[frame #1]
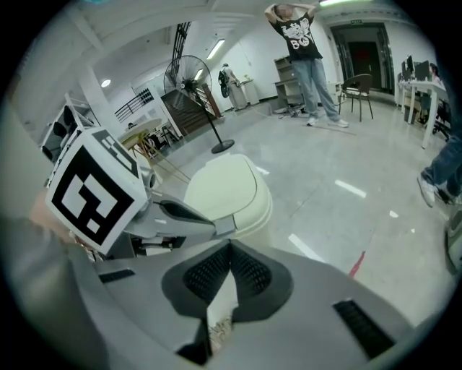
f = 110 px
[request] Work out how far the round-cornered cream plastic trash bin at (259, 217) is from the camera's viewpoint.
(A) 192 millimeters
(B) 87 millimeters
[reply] A
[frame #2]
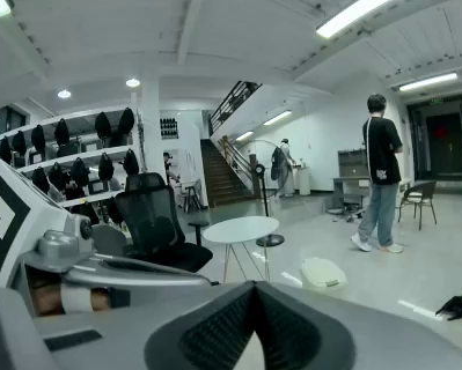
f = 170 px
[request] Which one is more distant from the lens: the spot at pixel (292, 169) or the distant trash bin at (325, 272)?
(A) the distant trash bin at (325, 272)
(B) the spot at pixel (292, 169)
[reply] B
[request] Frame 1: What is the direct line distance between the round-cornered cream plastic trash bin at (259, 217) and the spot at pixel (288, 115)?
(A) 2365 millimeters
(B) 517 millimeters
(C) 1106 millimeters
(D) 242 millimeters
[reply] A
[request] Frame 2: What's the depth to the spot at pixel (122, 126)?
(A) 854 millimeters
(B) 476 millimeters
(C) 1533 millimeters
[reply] C
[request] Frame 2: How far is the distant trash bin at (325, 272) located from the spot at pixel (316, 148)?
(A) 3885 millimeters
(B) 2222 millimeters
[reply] A
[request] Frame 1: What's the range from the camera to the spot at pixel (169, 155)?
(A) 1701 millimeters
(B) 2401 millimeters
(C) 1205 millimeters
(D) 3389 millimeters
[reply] A
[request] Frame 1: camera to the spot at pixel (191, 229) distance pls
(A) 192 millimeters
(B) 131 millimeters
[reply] B
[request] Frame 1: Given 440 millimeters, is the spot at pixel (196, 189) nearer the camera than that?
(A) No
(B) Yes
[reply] B
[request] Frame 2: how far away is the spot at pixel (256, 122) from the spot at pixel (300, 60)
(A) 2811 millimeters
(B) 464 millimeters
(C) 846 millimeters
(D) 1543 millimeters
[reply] A
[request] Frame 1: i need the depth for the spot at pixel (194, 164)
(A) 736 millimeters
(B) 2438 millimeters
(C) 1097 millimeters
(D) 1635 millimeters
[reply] D
